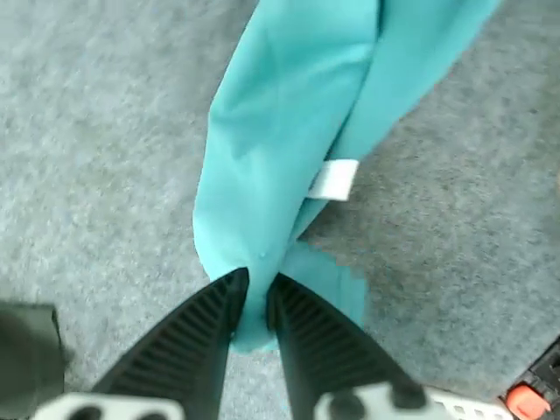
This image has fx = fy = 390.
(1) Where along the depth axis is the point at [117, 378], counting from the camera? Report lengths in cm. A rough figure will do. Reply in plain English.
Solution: Approximately 8cm.
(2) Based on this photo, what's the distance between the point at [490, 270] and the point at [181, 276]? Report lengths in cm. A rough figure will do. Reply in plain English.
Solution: Roughly 18cm.
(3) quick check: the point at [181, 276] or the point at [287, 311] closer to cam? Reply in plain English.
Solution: The point at [287, 311] is the nearer one.
